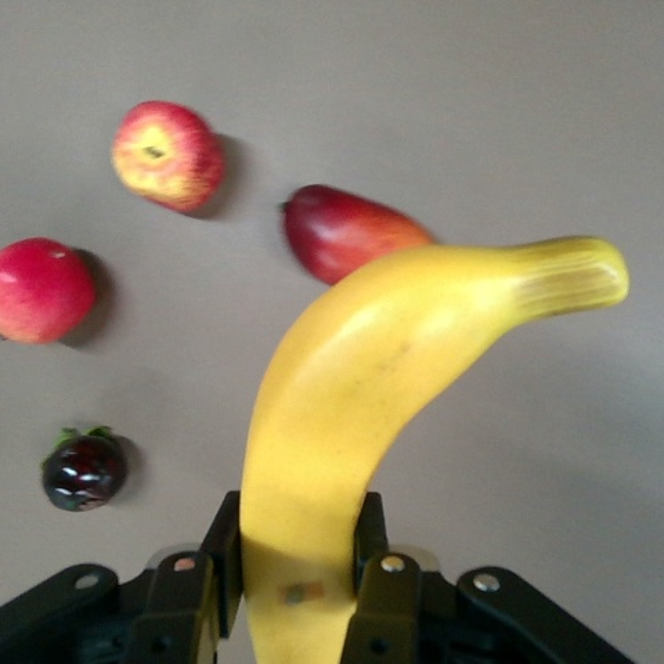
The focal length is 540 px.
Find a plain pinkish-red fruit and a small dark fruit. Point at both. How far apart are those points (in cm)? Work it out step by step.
Plain pinkish-red fruit: at (33, 289), depth ≈ 37.7 cm
Small dark fruit: at (86, 472), depth ≈ 40.4 cm
Difference in the image plane ≈ 13.8 cm
Depth difference = 40.4 − 37.7 = 2.7 cm
Total distance = √(difference in the image plane² + depth difference²) = √(13.8² + 2.7²) = 14.1 cm
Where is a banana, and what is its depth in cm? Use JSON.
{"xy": [371, 360], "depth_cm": 12.2}
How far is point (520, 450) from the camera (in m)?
0.395
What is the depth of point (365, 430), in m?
0.127
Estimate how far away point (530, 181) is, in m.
0.376
